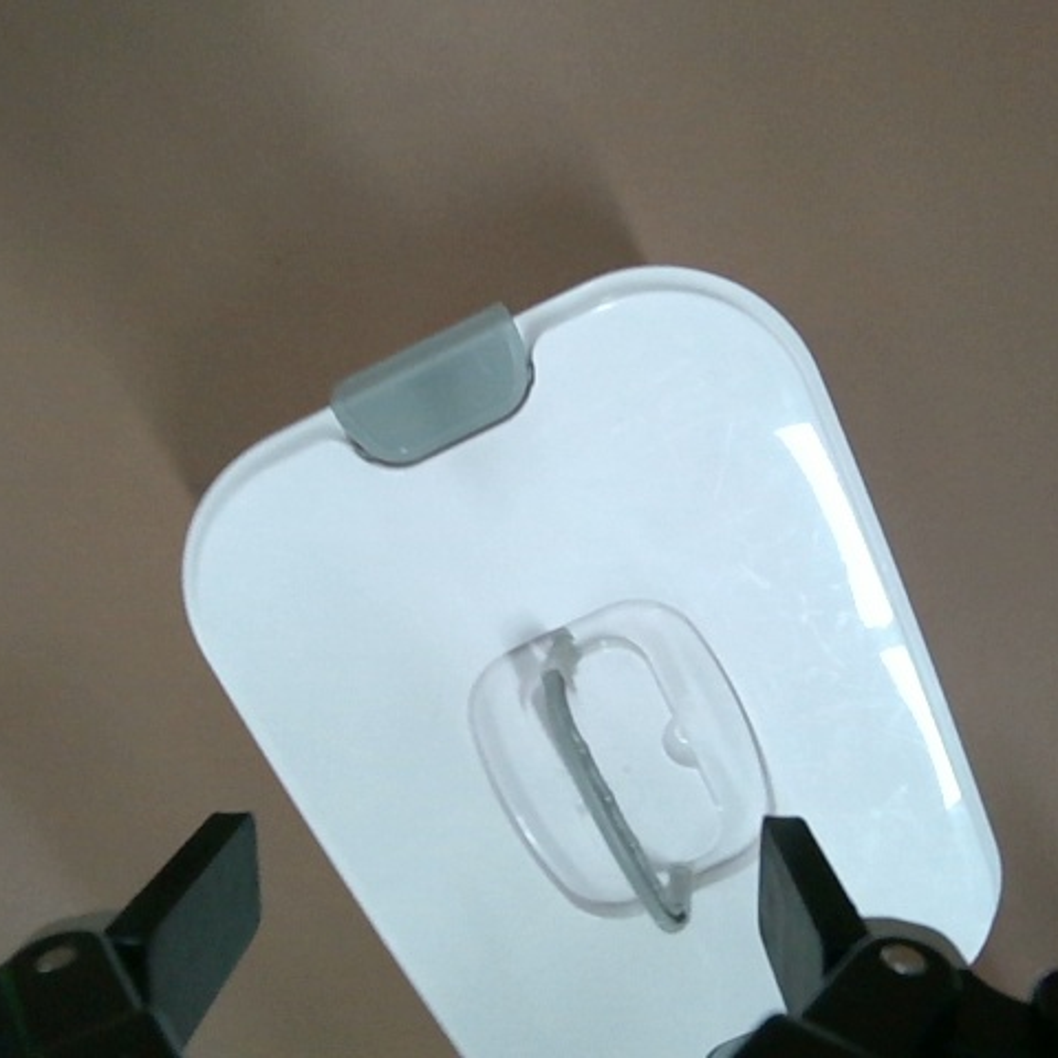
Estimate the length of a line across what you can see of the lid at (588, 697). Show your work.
Real size: about 23.8 cm
Edges: (301, 812), (899, 573)
Apparent size = sqrt((899 - 301)^2 + (812 - 573)^2) = 644 px
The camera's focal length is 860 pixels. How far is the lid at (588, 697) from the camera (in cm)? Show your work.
Depth = focal length * real size / apparent size = 860 * 23.8 / 644 = 31.8 cm
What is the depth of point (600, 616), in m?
0.307
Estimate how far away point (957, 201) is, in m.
0.419
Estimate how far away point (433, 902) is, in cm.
33.2
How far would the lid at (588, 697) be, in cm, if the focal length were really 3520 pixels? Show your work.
Depth = focal length * real size / apparent size = 3520 * 23.8 / 644 = 130.1 cm
